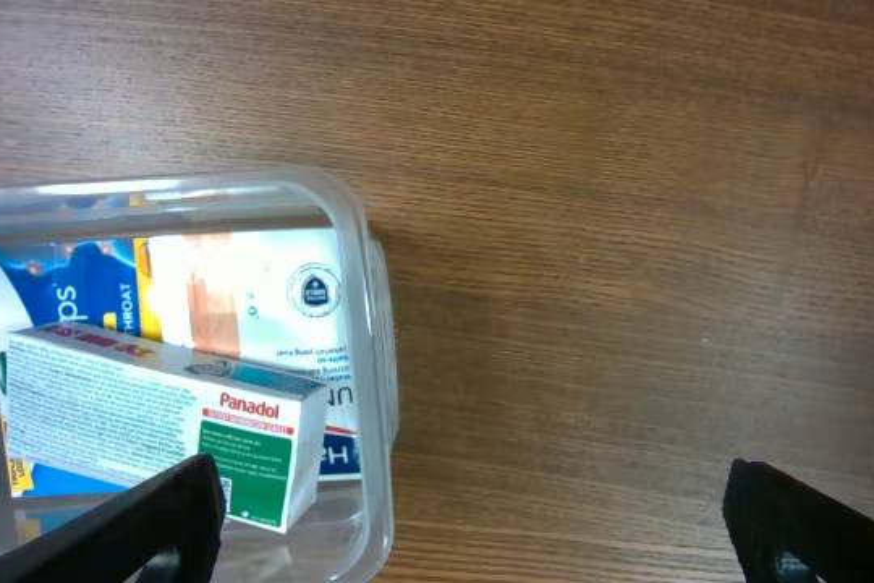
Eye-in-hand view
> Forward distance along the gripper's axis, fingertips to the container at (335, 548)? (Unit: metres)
0.052 m
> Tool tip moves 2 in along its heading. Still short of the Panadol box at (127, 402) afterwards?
yes
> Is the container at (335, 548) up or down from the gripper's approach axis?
down
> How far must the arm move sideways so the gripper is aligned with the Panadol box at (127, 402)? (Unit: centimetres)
12.9 cm to the left
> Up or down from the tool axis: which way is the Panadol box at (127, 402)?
down
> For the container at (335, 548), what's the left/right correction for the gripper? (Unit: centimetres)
5.1 cm to the left
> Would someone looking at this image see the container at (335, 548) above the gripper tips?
no
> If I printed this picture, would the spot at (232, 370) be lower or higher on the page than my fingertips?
higher
